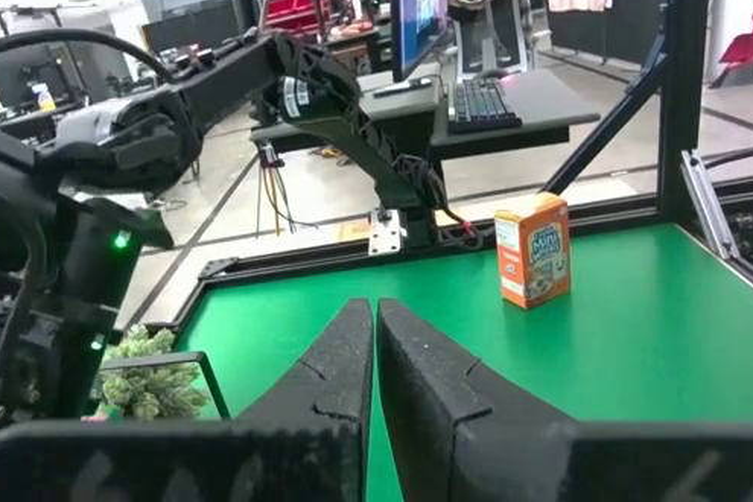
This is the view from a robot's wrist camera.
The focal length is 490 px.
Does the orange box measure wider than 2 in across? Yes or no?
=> yes
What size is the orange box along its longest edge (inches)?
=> about 5.2 in
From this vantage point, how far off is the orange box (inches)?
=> about 21.9 in
